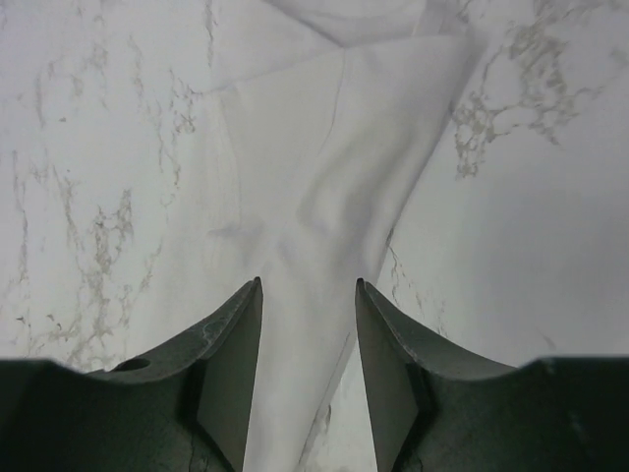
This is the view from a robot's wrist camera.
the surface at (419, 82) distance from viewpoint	24.6 cm
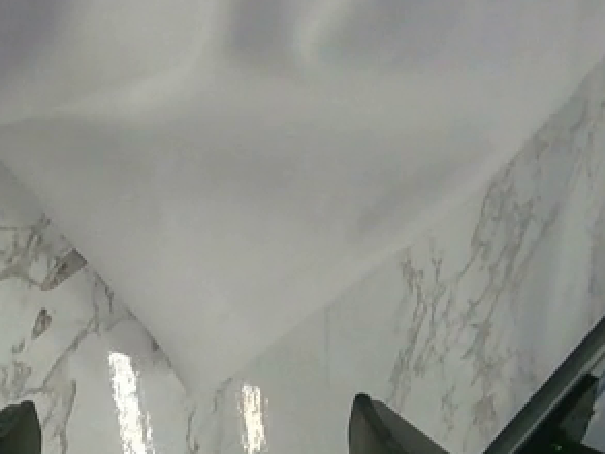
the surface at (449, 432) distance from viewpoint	49.7 cm
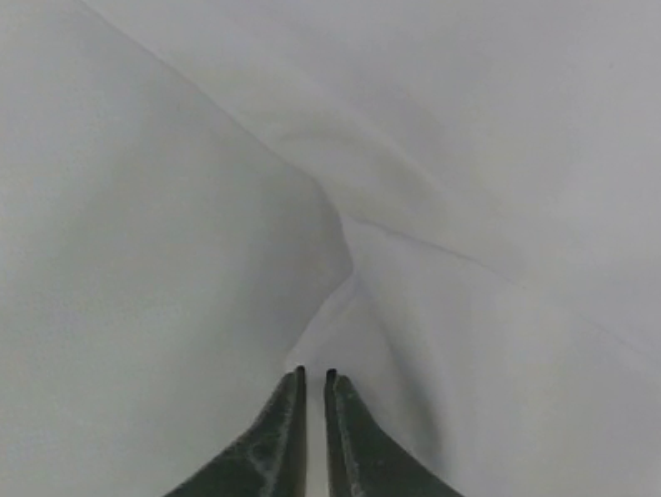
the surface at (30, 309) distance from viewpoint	14.3 cm
